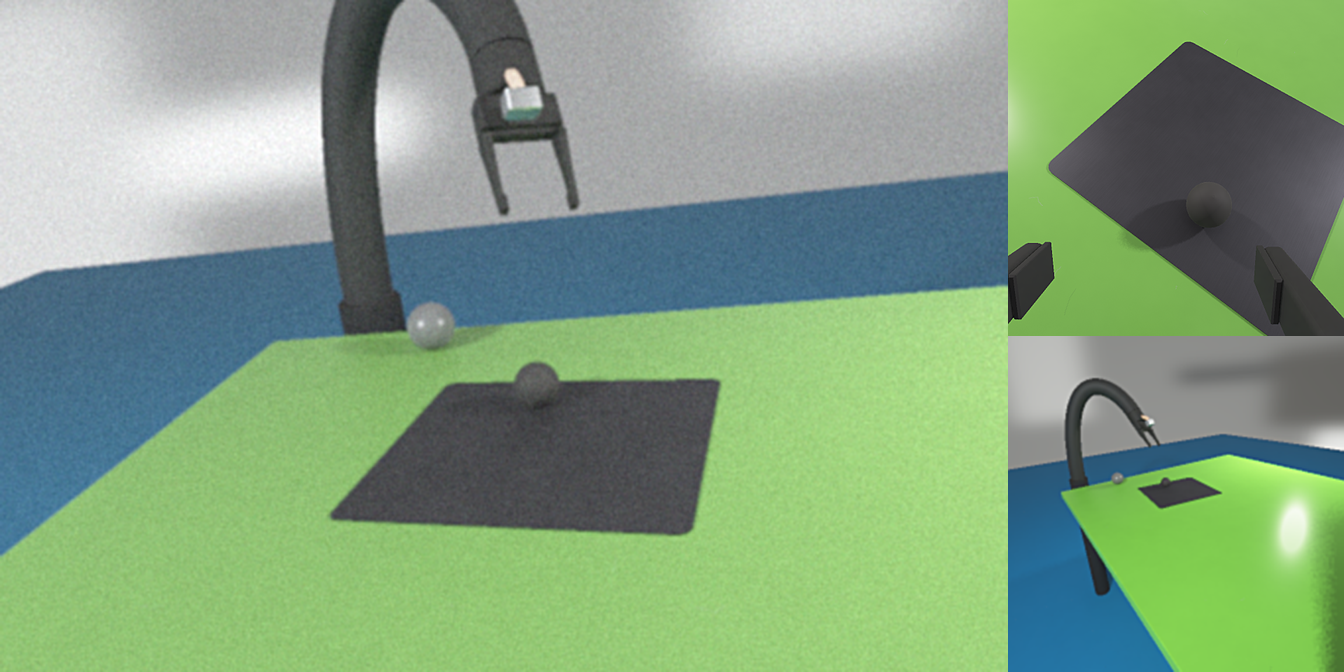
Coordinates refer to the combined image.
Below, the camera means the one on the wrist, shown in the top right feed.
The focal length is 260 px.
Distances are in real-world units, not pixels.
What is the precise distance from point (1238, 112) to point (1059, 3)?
0.325m

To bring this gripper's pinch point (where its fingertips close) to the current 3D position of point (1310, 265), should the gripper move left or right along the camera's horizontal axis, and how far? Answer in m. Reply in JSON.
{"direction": "right", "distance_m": 0.139}

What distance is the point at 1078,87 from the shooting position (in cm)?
33.8

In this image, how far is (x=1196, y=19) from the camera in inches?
16.58

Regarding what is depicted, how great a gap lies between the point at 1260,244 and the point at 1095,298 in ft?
0.532

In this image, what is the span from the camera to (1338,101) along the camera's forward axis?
14.31 inches

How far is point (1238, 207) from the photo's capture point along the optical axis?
0.914 ft

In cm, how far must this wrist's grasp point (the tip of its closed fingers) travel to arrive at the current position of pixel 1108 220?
18.9

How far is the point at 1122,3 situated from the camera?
0.425 metres

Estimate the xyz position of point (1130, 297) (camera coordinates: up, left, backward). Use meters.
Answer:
(-0.114, 0.040, -0.234)

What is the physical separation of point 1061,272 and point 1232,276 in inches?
6.13

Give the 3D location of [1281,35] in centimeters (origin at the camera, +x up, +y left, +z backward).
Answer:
(21.4, -17.2, -42.1)

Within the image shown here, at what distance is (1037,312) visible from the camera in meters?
0.224

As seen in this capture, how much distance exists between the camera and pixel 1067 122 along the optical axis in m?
0.312

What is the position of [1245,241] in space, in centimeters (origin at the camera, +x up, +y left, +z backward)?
(-7.4, -7.0, -26.2)

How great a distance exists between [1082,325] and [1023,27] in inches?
15.38

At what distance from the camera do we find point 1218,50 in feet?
1.288

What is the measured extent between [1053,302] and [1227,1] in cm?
49.7

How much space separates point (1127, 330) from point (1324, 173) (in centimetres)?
26.5

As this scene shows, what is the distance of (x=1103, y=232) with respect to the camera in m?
0.257
